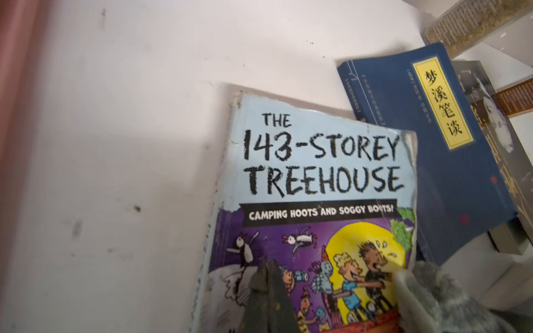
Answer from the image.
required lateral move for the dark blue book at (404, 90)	right
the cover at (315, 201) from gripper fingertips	2in
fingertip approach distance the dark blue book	5in
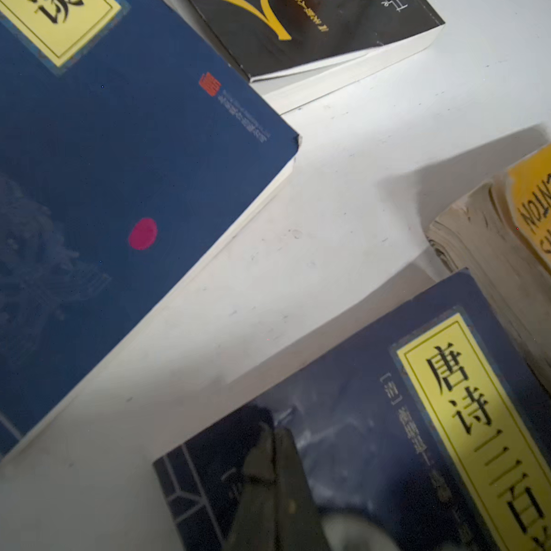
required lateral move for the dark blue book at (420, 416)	right
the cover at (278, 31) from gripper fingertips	6in
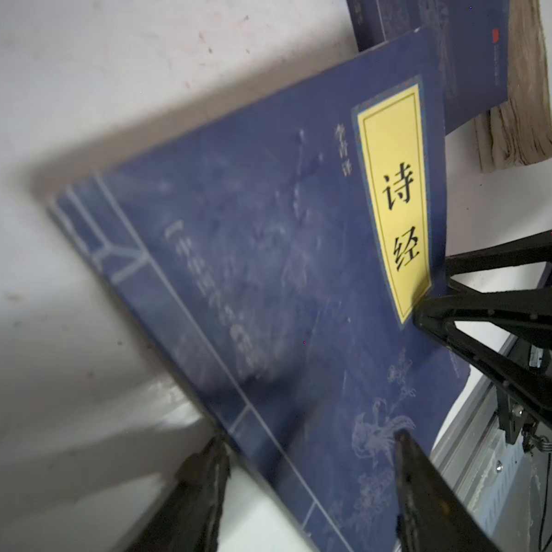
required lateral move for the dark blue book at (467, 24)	right
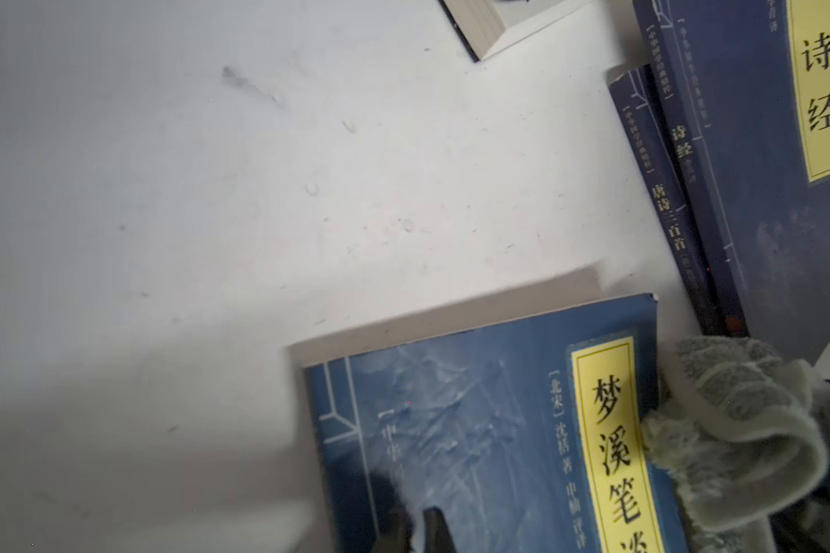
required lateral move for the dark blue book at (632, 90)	right
